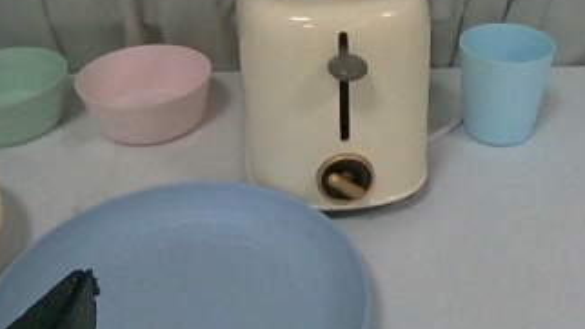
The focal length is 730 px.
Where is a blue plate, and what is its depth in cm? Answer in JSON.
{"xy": [237, 295], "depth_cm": 45.5}
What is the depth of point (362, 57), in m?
0.458
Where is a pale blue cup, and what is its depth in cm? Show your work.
Pixel: (507, 117)
Edge pixels: (507, 24), (507, 144)
Apparent span = 144 - 24 = 120 px
Actual span ≈ 10.2 cm
Distance = focal length × actual span / apparent span = 730 × 10.2 / 120 = 62.0 cm
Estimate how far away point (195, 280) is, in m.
0.468
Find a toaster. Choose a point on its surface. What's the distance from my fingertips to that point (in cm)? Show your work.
Where the fingertips would meet: pixel (361, 275), depth ≈ 10.0 cm
Toaster: pixel (333, 49), depth ≈ 45.3 cm
Ahead = object depth - fingertip depth = 45.3 - 10.0 = 35.3 cm
Right of the fingertips ≈ 1.0 cm
Down from the fingertips ≈ -6.2 cm
Total distance = √(ahead² + right² + down²) = √(35.3² + 1.0² + (-6.2)²) = 35.9 cm
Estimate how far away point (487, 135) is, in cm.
59.9
